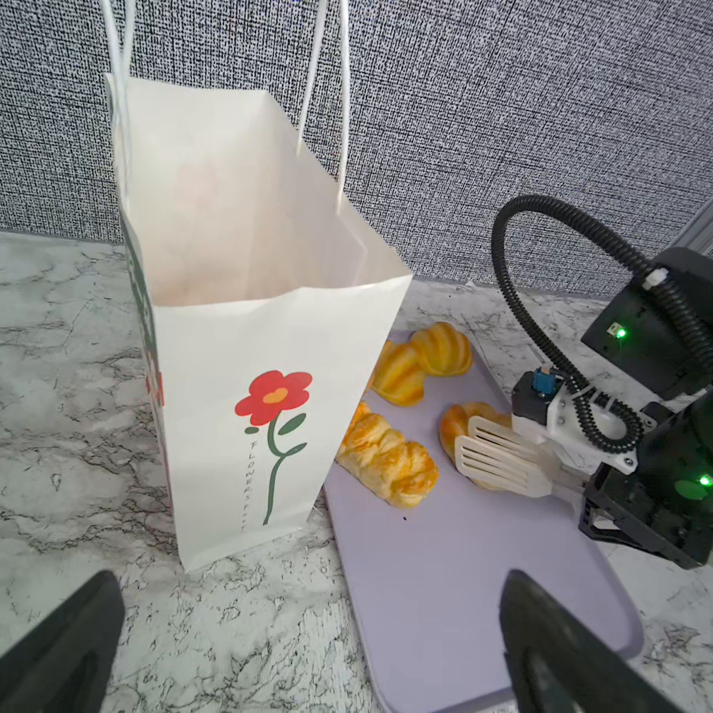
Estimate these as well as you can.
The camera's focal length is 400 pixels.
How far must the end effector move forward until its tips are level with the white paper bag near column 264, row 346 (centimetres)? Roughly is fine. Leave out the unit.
8
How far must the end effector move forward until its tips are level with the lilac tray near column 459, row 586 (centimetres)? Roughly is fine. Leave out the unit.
17
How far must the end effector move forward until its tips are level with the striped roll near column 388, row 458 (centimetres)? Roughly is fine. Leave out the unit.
23
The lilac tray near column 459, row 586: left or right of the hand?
right
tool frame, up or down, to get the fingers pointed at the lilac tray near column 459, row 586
down
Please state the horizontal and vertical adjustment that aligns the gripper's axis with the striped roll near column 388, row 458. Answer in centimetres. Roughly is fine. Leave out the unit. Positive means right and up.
+8, -15
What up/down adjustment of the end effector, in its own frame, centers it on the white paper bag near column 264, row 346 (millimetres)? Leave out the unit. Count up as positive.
+22
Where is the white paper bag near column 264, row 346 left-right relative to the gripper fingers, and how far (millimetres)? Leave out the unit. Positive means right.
-15
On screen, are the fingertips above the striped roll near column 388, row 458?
no
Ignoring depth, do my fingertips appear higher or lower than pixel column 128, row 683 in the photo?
higher
